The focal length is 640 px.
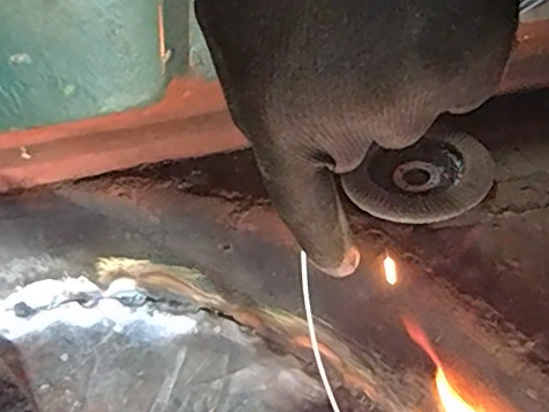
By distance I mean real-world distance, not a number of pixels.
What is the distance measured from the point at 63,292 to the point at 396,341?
251 millimetres

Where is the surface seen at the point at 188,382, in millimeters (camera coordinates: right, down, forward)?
(-57, 119, 442)

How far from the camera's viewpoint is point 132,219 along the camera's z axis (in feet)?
1.390

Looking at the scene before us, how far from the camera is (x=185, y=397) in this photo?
43.5cm

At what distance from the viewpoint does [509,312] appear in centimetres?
30.4

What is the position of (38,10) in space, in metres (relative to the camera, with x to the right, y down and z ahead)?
(-0.118, -0.098, 0.330)

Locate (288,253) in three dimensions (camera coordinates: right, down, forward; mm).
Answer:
(9, 28, 382)

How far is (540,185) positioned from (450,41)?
0.211m

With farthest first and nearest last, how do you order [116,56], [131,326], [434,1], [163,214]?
[131,326], [163,214], [116,56], [434,1]

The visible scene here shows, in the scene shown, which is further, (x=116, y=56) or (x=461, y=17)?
(x=116, y=56)

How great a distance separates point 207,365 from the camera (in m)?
0.444

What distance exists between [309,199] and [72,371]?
0.307m

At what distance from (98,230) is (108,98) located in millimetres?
105

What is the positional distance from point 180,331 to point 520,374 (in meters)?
0.247

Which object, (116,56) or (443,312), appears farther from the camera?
(116,56)

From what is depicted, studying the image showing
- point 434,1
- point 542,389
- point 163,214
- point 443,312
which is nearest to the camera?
point 434,1

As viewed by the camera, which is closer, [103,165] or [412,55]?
[412,55]

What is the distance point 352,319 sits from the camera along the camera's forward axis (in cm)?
37.9

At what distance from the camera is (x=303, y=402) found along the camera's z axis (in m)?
0.418

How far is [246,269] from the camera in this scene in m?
0.413

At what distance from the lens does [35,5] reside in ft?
1.074

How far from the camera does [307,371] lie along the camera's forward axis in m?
0.424

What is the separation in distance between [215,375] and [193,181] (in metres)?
0.133
